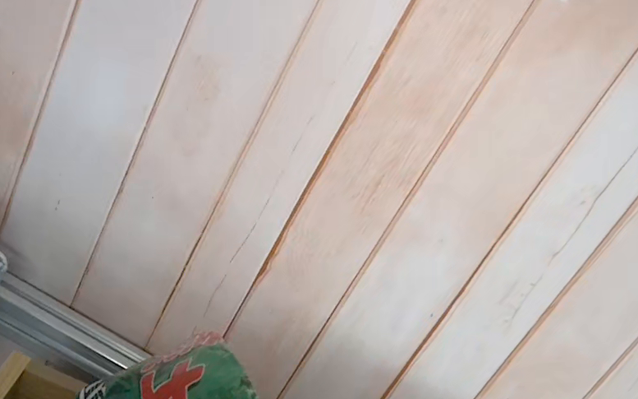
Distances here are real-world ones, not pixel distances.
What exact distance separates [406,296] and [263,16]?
0.207 metres

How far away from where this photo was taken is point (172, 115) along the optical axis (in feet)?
1.299

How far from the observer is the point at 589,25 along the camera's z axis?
0.382 m

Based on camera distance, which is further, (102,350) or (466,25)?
(102,350)

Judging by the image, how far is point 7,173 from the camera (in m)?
0.407

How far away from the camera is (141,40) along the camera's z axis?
38.7 centimetres

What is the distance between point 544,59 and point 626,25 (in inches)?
1.98

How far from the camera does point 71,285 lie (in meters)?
0.426

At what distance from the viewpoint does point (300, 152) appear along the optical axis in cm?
40.0

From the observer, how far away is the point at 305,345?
42.8 centimetres

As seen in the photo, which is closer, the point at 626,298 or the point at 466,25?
the point at 466,25

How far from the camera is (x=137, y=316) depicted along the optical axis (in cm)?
42.8

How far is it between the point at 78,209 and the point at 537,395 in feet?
1.259

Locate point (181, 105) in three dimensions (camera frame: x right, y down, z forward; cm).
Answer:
(-9.6, -5.6, 39.5)

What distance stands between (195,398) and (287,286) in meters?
0.235

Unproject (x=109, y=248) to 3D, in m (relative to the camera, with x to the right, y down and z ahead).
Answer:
(-0.161, 0.037, 0.417)

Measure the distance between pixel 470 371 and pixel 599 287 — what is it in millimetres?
111

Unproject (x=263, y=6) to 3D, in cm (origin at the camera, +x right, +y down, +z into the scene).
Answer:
(-3.7, -11.0, 38.2)

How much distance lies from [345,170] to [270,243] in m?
0.074

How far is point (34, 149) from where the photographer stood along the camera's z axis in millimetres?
403
